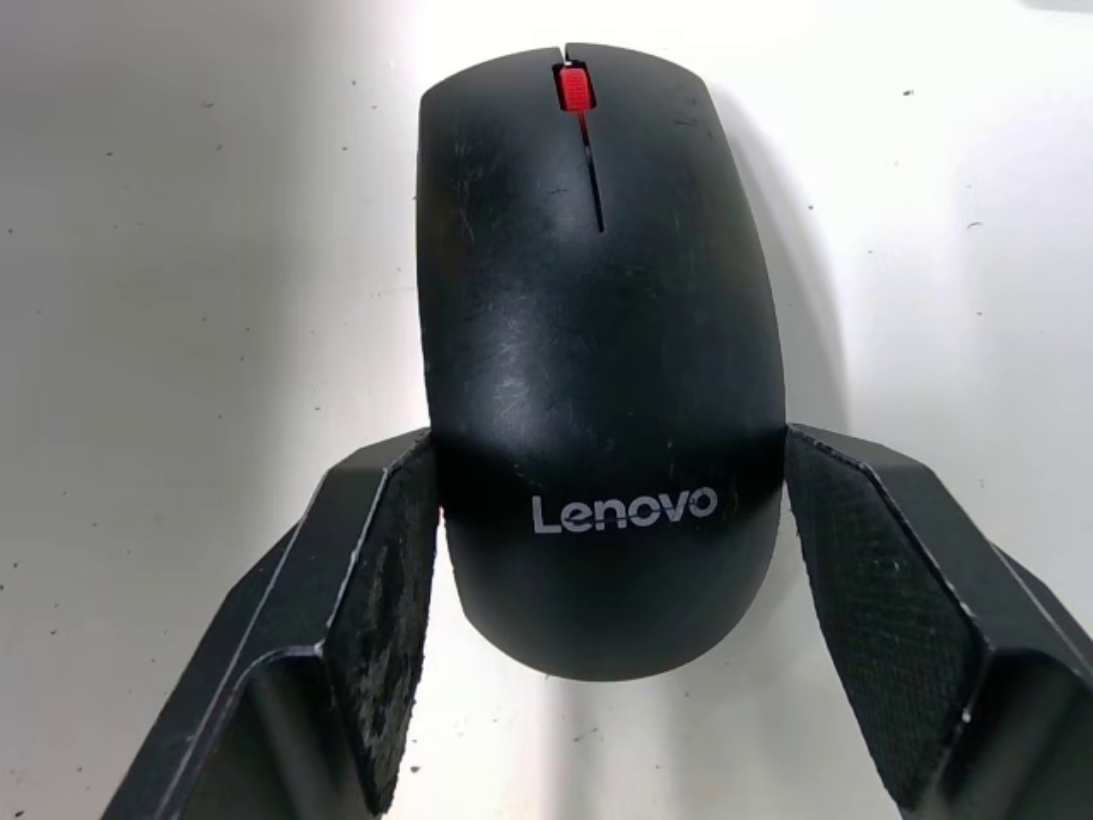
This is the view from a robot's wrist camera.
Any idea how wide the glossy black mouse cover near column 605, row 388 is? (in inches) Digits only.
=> 2.1
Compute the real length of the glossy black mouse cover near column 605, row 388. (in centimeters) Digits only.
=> 9.8
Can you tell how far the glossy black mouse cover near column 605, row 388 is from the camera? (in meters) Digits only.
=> 0.088
